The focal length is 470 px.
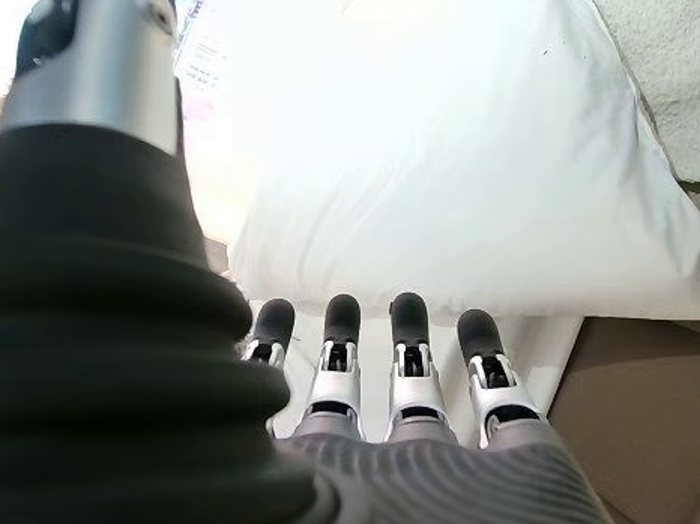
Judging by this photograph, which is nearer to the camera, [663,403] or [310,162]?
[663,403]

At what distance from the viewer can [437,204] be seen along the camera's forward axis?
54.7 centimetres

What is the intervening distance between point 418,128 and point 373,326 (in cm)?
27.6

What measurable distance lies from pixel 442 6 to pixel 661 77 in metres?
0.313

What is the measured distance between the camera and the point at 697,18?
0.471 meters

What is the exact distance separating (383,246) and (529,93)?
0.240 metres

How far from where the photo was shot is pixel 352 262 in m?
0.646

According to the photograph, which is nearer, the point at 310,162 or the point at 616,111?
the point at 616,111

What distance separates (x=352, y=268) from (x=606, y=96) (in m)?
0.351

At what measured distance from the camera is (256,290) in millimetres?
934

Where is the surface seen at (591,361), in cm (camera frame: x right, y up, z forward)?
(26.7, -10.8, 54.2)

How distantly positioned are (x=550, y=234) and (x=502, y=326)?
0.454ft

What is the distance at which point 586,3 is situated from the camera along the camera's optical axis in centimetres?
51.0

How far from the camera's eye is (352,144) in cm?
72.1

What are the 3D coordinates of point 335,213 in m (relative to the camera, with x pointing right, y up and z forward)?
(-0.022, 0.074, 0.705)

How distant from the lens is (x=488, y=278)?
0.489 meters

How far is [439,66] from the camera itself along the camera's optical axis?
2.030 feet

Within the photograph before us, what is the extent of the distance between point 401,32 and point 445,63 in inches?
6.30

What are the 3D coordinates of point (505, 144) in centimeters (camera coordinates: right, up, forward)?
(16.6, 12.6, 50.0)

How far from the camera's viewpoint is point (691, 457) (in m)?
0.455

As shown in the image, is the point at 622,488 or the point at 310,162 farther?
the point at 310,162
